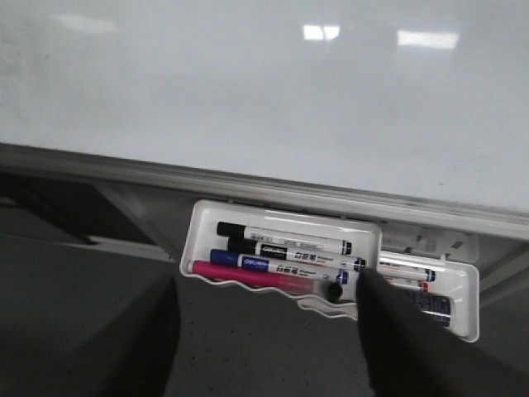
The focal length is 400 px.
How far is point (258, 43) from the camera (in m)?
0.242
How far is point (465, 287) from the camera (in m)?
0.472
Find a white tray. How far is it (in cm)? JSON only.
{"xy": [364, 235], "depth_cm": 41.6}
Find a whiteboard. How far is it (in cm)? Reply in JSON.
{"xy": [386, 97], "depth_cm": 24.1}
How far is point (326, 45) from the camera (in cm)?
23.5
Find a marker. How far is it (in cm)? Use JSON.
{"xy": [335, 246], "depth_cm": 41.2}
